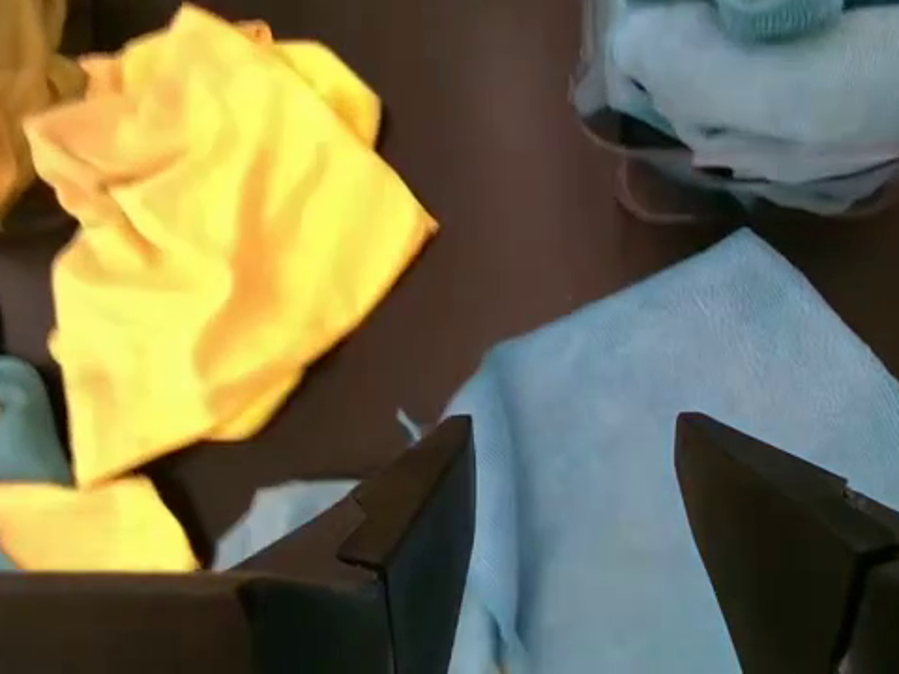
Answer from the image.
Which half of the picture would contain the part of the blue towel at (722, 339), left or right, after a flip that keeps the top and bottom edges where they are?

left

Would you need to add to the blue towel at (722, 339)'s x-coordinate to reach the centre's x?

no

